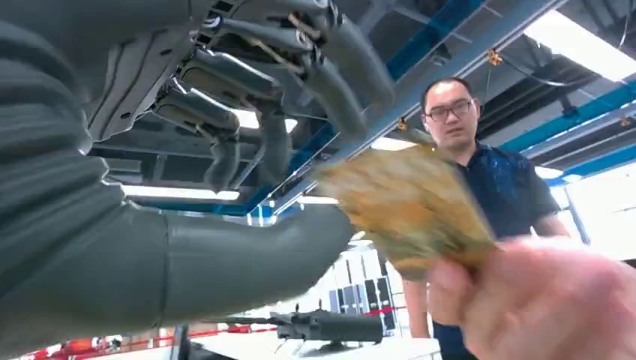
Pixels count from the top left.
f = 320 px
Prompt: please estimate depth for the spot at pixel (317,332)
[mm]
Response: 520 mm

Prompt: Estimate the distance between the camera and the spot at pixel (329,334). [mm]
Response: 528 mm

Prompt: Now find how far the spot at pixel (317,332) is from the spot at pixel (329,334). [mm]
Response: 22 mm

